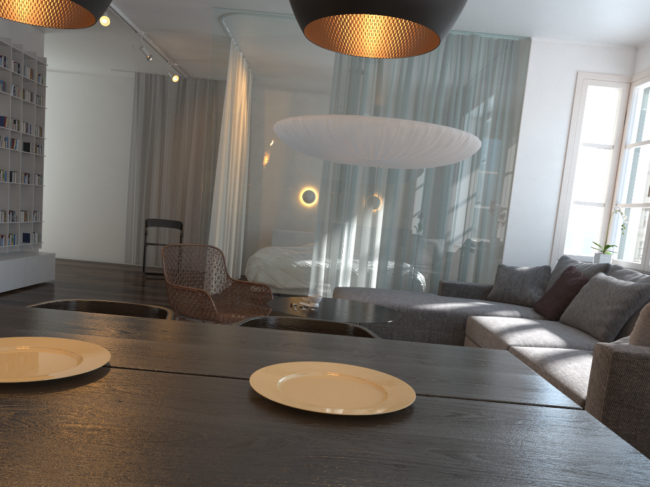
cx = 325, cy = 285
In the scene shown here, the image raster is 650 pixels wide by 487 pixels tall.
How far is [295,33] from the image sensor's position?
504 cm

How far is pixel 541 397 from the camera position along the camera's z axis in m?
1.31

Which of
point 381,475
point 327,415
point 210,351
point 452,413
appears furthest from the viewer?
point 210,351

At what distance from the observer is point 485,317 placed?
4.05 m

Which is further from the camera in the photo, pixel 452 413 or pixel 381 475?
pixel 452 413

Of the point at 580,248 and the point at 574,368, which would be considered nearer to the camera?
the point at 574,368

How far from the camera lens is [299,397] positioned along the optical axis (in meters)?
1.15

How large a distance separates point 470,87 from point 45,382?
4.84 meters

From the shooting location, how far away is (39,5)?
4.16 feet

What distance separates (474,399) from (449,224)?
13.7 feet

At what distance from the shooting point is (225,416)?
1.01m

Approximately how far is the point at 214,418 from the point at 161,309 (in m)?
1.08

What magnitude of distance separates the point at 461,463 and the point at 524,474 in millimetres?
97

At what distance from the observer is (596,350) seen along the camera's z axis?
7.26ft

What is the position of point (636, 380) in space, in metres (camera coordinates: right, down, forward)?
(1.17, 0.36, 2.11)

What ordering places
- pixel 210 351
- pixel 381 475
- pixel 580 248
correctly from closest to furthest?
1. pixel 381 475
2. pixel 210 351
3. pixel 580 248

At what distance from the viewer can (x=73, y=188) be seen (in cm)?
849

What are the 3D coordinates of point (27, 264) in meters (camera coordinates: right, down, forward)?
(-3.08, -0.22, 5.81)

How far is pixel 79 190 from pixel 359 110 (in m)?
5.25

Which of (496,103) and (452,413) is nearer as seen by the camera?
(452,413)

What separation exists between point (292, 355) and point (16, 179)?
5.39 metres

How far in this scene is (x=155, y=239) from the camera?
324 inches

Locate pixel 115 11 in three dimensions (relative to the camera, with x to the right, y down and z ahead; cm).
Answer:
(-197, -258, 529)
